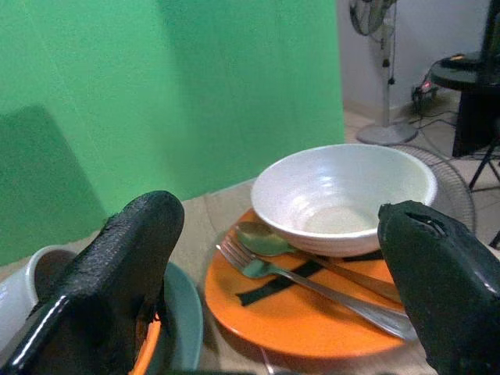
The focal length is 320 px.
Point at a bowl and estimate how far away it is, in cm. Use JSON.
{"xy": [320, 197], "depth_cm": 35.3}
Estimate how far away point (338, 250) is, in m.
0.24
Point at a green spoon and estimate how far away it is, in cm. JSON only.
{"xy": [255, 236], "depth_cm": 32.5}
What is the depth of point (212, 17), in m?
0.37
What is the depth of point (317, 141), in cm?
49.2
